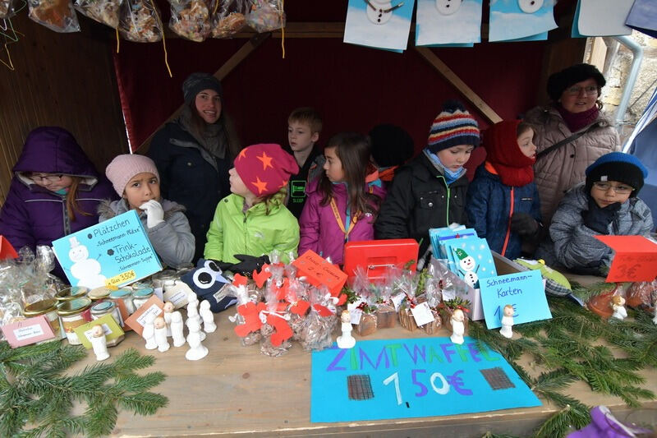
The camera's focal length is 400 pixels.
- Ranking the blue winter hat seen at (617,171) and the blue paper craft seen at (412,381) by distance from the camera, which comes out farther?
- The blue winter hat.
- Is the pink hat with star seen at (265,168)'s width bigger than 10 centimetres? (Y/N)
- Y.
- Width of the blue winter hat seen at (617,171) greater than 30 centimetres? (Y/N)
- N.
- How long does the blue paper craft seen at (412,381) measure from end to end? A rough figure will do. Spell it out.
- Forty-eight centimetres.
